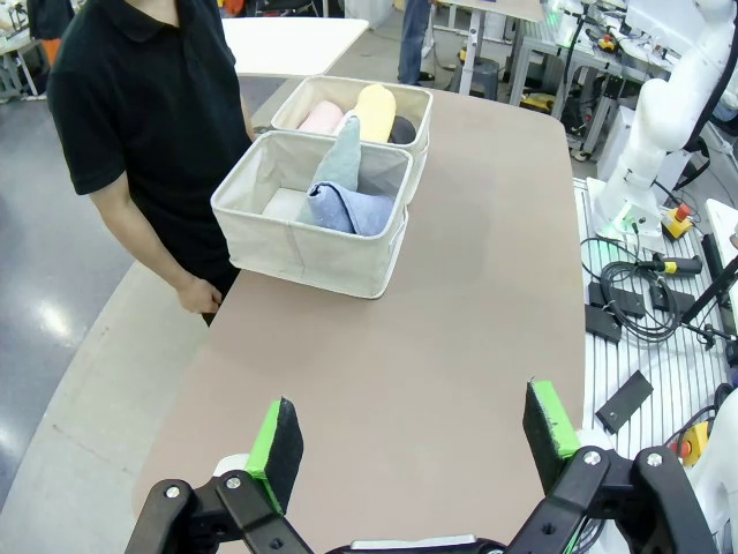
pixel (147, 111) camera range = 58.0 centimeters
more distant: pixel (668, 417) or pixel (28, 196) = pixel (28, 196)
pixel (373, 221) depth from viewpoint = 64.7 centimeters
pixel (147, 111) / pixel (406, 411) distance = 62.0 centimeters
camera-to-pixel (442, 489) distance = 49.7 centimeters
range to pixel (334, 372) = 59.6 centimeters
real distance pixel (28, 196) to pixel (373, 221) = 277.1 centimeters
